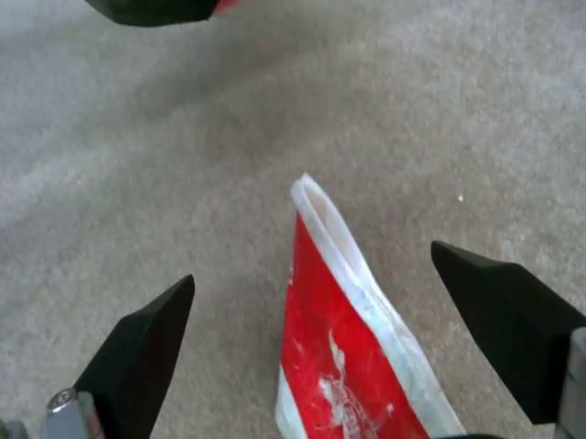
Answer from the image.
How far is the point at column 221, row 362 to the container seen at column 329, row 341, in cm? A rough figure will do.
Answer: Close to 9cm.
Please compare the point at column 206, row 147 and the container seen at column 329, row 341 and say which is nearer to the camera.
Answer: The nearer one is the container seen at column 329, row 341.
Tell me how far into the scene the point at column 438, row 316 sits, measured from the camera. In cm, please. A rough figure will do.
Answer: About 21cm.
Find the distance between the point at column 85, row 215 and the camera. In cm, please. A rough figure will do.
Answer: 24cm or so.
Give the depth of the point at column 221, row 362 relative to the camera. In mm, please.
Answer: The camera is 190mm from the point at column 221, row 362.
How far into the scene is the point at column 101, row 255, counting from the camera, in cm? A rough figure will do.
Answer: The point at column 101, row 255 sits about 22cm away.
